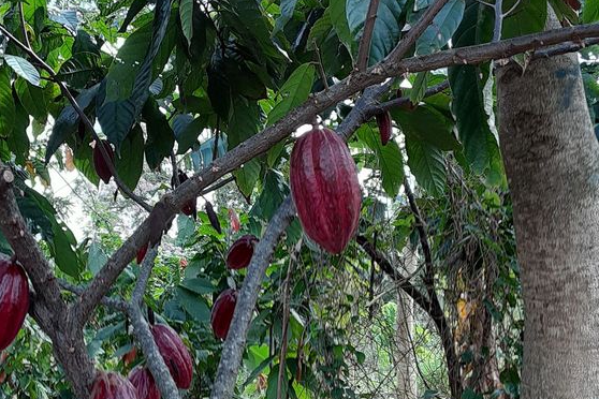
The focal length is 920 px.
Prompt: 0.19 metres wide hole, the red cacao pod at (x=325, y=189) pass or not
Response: Yes.

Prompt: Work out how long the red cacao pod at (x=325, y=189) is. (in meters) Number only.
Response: 0.17

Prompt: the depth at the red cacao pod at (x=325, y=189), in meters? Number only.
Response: 1.21

